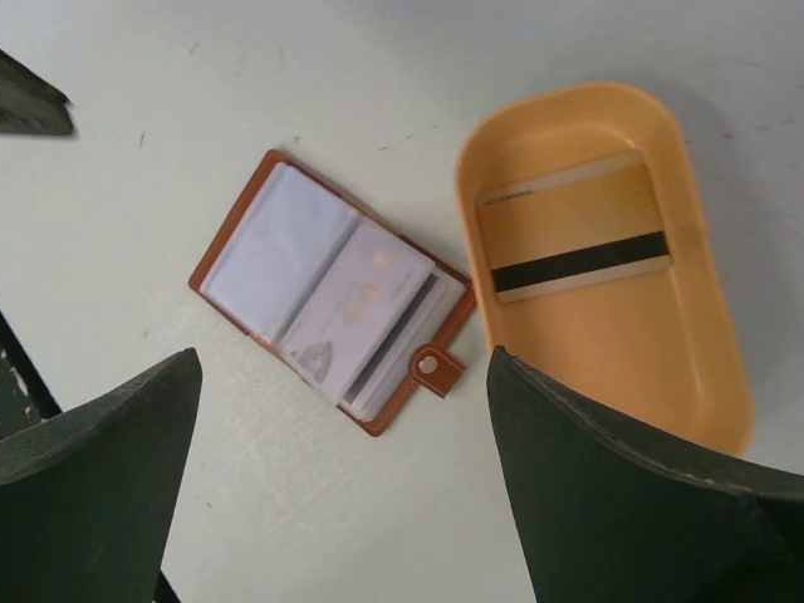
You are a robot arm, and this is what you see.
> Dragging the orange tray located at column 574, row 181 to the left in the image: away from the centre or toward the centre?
Toward the centre.
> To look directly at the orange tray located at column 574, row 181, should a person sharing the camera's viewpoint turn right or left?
Right.
